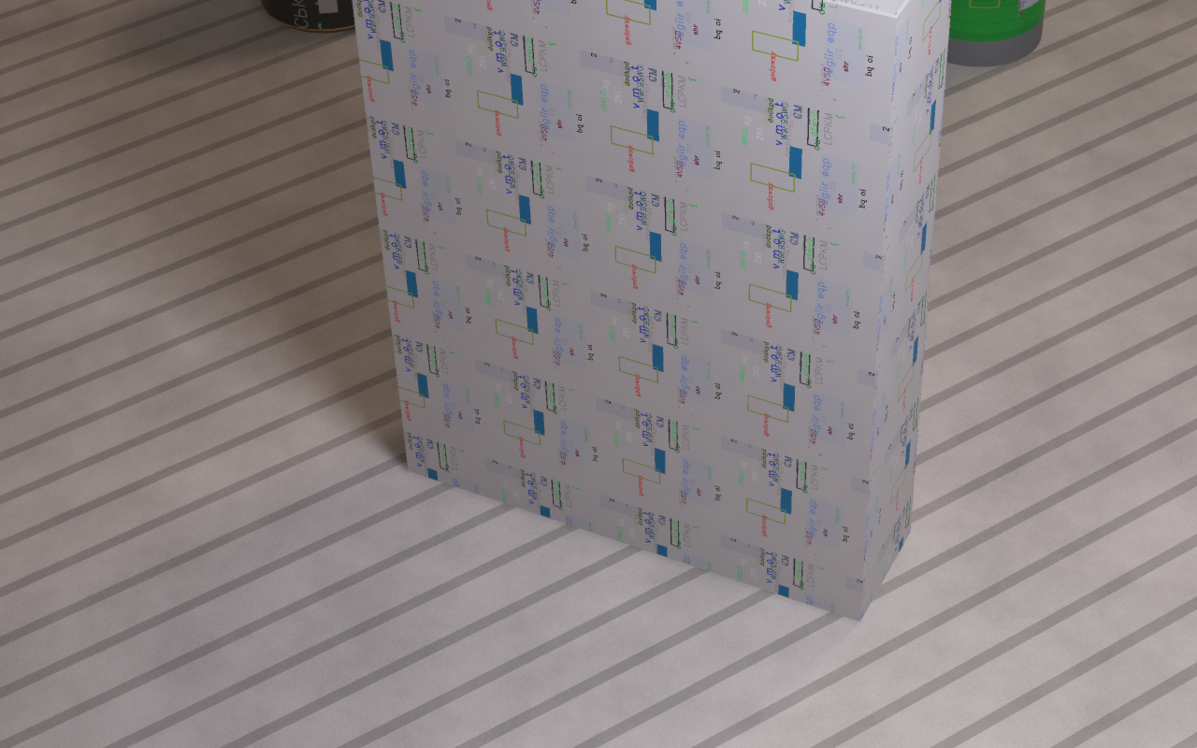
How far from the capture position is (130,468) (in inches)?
38.68

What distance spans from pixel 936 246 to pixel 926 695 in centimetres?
26.9

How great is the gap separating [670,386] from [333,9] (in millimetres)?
423

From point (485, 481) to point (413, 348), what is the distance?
68 mm

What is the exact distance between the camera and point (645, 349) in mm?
865

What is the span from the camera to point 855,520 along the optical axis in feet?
2.855

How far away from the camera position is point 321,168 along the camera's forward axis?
1136mm

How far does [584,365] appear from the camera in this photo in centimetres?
88.6

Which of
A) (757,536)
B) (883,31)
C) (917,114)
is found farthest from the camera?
(757,536)

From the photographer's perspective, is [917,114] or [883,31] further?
[917,114]

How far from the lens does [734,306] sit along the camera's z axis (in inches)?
32.71

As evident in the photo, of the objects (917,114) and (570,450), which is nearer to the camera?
(917,114)

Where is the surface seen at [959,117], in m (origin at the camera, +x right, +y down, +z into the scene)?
(0.176, -0.125, 1.151)

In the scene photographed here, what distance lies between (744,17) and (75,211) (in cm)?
47.2

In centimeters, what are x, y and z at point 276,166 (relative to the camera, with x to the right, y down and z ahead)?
(-15.5, -10.0, 113.9)

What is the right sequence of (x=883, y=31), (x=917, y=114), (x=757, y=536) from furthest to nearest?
(x=757, y=536)
(x=917, y=114)
(x=883, y=31)

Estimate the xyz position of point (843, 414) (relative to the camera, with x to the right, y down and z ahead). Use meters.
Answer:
(0.087, 0.014, 0.839)

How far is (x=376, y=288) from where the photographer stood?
41.99 inches

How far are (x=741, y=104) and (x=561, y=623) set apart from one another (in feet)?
0.779

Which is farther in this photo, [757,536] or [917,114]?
[757,536]

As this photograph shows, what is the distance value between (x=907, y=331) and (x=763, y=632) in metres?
0.136

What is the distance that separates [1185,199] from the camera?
43.15 inches

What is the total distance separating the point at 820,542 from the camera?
0.887 meters
